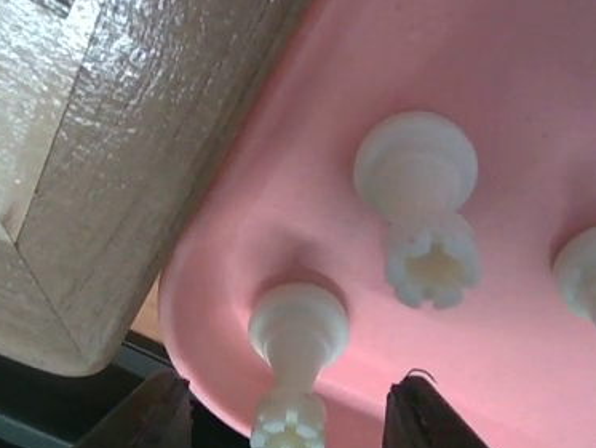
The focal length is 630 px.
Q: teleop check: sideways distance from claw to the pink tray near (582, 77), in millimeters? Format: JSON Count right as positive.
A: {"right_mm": 40}
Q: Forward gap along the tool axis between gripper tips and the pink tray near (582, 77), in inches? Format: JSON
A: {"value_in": 0.5}
